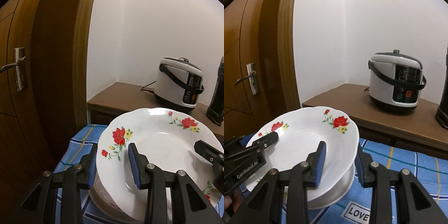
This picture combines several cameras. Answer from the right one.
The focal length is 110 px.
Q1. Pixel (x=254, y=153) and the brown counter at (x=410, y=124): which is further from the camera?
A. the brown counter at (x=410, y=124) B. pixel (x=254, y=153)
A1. A.

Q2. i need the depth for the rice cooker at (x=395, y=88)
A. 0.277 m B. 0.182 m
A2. A.

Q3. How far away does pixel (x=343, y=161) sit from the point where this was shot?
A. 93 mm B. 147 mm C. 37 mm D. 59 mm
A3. A.

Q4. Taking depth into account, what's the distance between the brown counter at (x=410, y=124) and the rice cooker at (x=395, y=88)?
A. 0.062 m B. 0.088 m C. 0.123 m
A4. C.

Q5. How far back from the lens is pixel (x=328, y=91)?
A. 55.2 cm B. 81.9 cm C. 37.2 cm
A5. A.

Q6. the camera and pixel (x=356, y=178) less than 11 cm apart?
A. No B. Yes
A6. A.

